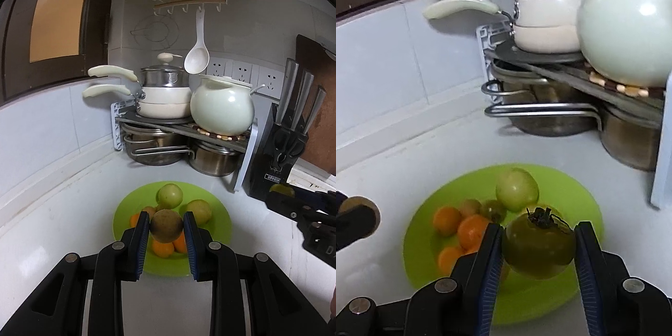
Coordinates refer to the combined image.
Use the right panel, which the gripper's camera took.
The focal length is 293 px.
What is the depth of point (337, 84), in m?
0.414
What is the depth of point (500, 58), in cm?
45.7
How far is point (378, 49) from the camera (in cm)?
43.3
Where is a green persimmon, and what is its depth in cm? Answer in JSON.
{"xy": [540, 245], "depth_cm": 10.3}
